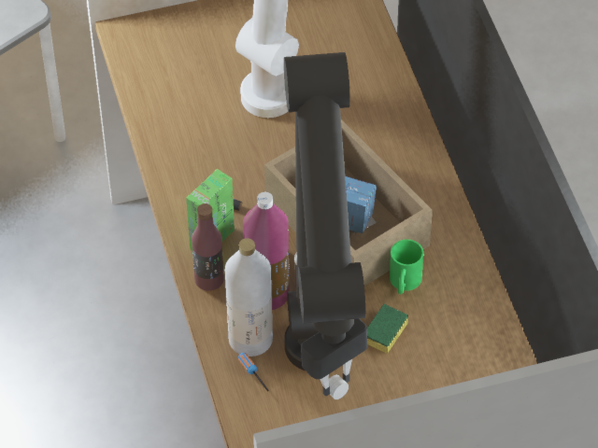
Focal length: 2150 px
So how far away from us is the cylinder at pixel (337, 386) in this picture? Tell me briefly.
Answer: Roughly 3.77 metres.
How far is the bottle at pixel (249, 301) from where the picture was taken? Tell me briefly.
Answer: Approximately 4.13 metres.
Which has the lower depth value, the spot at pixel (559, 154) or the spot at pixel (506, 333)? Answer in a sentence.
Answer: I'd say the spot at pixel (506, 333).
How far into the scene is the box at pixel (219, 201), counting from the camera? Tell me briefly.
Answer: 4.34 metres.
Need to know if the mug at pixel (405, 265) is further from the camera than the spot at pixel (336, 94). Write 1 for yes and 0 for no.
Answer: 1
